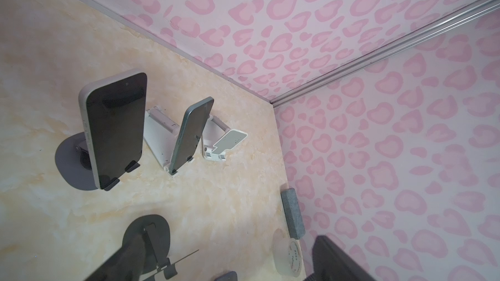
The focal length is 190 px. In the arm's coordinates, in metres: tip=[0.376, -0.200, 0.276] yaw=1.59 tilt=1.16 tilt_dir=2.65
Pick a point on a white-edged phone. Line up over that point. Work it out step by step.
White-edged phone: pixel (111, 100)
Spot straight below the gripper: (81, 240)
Gap right in the image ≈ -0.048 m (measured in the arm's xy plane; from this camera angle, the point appears right of the landing spot)
Gap up in the image ≈ 0.112 m
Image right, in the arm's axes = (cos(yaw), sin(yaw)) = (cos(1.59), sin(1.59)) = (-0.019, 1.000)
Image up, in the arm's axes = (-sin(yaw), cos(yaw)) = (-1.000, -0.019)
Move = gap right × image right + gap up × image up = -0.048 × (-0.019, 1.000) + 0.112 × (-1.000, -0.019) = (-0.111, -0.050) m
New position = tip + move = (0.376, -0.200) + (-0.111, -0.050) = (0.265, -0.250) m
Length of the move = √((-0.111)² + (-0.050)²) = 0.122 m
Lined up before moving (within 0.02 m)? 0.122 ≥ 0.02, so no
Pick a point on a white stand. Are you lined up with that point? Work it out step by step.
White stand: pixel (228, 139)
Spot straight below the gripper: (81, 240)
Gap right in the image ≈ 0.210 m
Gap up in the image ≈ 0.196 m
Image right, in the arm's axes = (cos(yaw), sin(yaw)) = (cos(1.59), sin(1.59)) = (-0.019, 1.000)
Image up, in the arm's axes = (-sin(yaw), cos(yaw)) = (-1.000, -0.019)
Move = gap right × image right + gap up × image up = 0.210 × (-0.019, 1.000) + 0.196 × (-1.000, -0.019) = (-0.200, 0.206) m
New position = tip + move = (0.376, -0.200) + (-0.200, 0.206) = (0.176, 0.006) m
Length of the move = √((-0.200)² + 0.206²) = 0.287 m
Lined up (within 0.02 m)? 0.287 ≥ 0.02, so no
